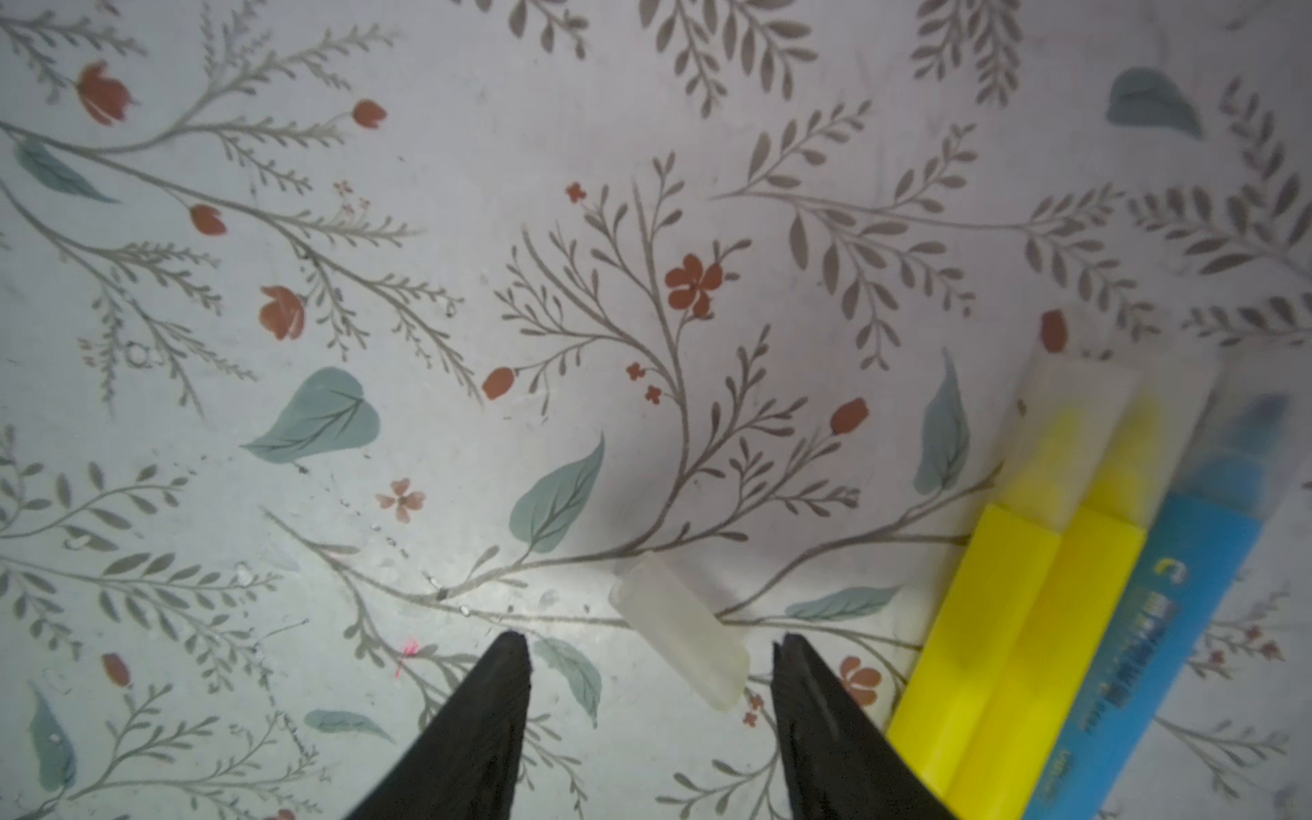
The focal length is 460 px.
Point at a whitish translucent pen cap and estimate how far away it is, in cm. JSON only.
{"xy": [1077, 391], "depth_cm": 10.9}
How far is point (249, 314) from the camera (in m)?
0.109
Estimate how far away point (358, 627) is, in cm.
12.2
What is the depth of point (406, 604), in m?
0.121
